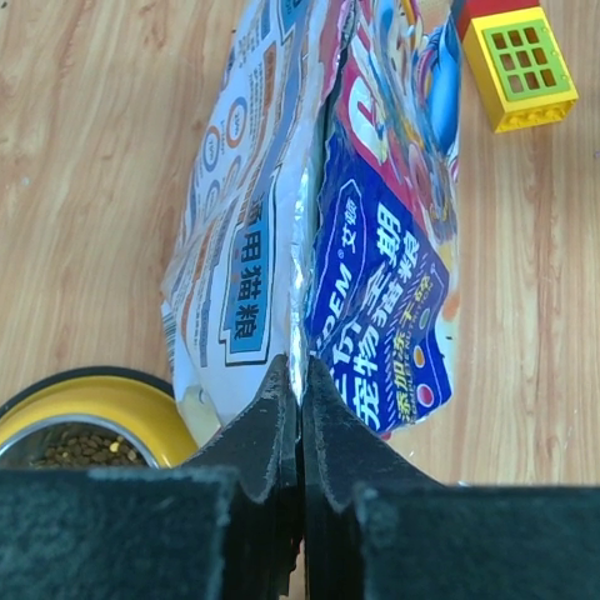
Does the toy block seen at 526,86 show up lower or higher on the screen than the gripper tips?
Higher

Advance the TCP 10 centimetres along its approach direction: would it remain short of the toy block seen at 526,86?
Yes

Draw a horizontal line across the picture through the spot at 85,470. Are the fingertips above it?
Yes

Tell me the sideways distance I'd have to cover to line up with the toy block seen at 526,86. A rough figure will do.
Right: 18 centimetres

